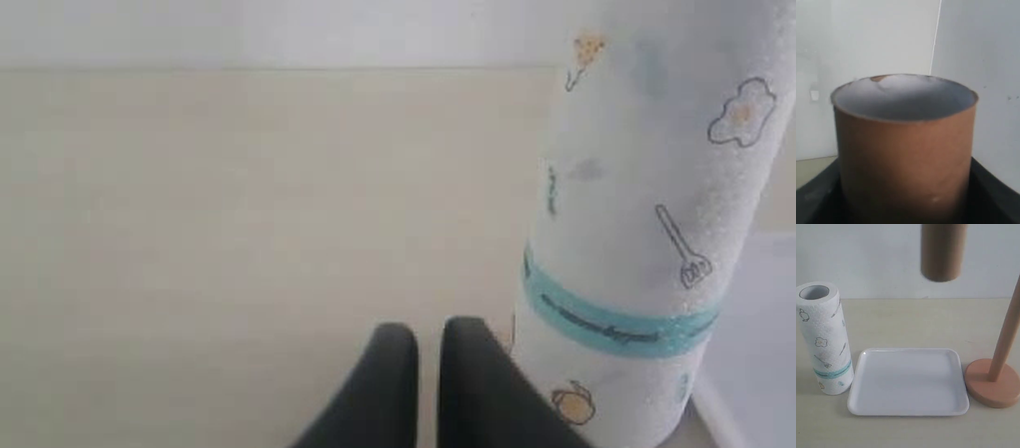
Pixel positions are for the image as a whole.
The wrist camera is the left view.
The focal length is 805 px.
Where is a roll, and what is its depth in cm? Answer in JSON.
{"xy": [670, 156], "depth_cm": 26.2}
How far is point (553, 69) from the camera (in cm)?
69.9
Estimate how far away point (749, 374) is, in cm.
38.8
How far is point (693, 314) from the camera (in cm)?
30.3
